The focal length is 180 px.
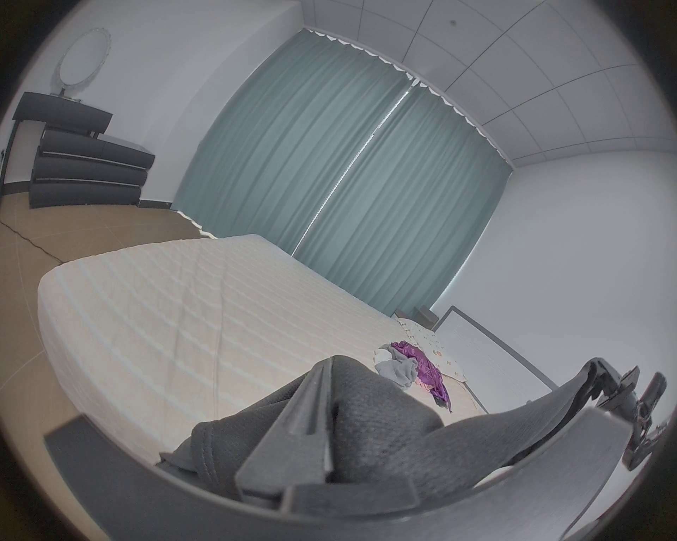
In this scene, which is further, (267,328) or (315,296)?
(315,296)

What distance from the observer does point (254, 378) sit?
376 mm

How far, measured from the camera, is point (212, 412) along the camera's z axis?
0.801 ft

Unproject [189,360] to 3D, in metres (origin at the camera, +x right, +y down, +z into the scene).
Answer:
(-0.319, 0.192, 0.300)

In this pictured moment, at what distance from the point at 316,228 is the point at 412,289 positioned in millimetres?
1253

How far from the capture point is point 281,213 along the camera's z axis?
173.2 centimetres

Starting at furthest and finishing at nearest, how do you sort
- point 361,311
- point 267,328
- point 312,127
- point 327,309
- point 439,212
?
point 439,212 > point 312,127 > point 361,311 > point 327,309 > point 267,328

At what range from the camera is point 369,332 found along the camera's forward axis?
3.503 ft

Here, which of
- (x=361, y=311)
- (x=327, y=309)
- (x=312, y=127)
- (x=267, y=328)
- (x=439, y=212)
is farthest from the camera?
(x=439, y=212)

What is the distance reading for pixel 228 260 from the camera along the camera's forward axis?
2.565 ft

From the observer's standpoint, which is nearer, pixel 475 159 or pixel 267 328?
pixel 267 328

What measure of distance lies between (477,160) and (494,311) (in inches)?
68.64

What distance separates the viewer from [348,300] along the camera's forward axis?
1.422 meters

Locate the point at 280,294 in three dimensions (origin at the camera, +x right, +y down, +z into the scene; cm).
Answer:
(-26.8, 11.2, 82.8)

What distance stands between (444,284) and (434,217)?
0.787 m

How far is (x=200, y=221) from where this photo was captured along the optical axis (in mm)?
1734

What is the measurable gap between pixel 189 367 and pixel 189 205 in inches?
86.71

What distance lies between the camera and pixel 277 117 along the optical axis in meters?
1.495

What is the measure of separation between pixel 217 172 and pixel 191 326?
1.961 metres

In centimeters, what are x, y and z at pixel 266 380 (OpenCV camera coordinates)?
(-17.7, 27.1, 39.3)

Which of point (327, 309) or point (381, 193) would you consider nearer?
point (327, 309)

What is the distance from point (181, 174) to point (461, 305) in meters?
3.404

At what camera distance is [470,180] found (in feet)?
5.579
